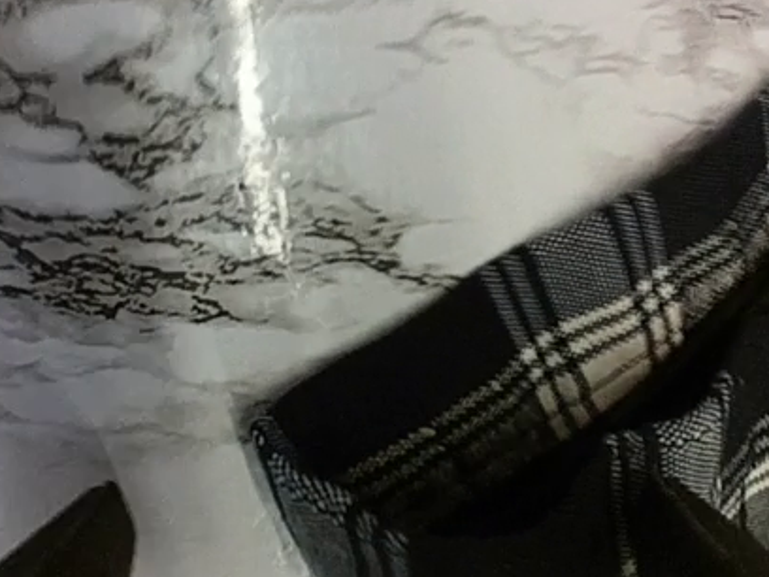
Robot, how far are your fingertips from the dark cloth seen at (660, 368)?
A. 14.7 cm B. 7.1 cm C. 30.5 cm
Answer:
B
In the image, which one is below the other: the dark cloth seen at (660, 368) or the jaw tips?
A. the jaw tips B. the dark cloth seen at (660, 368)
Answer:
A
